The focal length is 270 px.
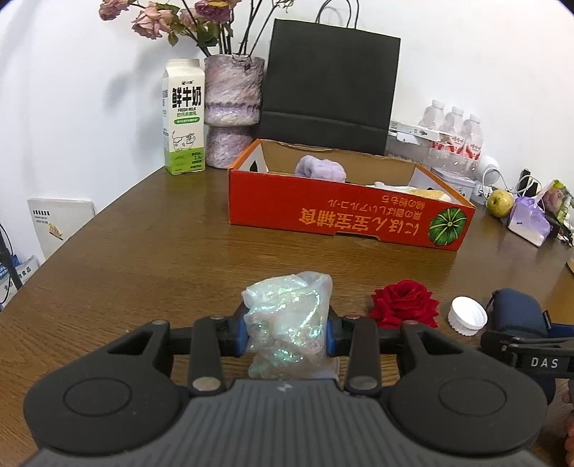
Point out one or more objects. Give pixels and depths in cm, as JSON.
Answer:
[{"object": "crinkly iridescent plastic bag", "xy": [287, 323], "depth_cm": 11.0}]

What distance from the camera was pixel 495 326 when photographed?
0.648ft

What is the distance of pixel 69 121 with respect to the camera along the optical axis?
0.569 metres

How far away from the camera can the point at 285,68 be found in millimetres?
437

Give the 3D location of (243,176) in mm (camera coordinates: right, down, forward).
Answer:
(-49, -71, 295)

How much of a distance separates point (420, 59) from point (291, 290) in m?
0.675

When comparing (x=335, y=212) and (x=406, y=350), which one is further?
(x=335, y=212)

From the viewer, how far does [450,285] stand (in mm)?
263

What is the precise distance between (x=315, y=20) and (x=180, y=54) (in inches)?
13.08

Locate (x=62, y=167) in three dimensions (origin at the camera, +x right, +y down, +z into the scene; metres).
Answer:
(-0.755, -0.244, 0.645)

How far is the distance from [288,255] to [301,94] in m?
0.344

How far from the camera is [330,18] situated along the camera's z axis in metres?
0.457

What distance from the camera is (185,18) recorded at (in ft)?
1.230

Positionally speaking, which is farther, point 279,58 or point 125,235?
point 279,58

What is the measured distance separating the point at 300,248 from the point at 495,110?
0.719 m

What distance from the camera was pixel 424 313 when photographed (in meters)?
0.185

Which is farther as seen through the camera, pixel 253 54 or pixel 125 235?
pixel 253 54

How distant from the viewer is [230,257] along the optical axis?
0.901 feet
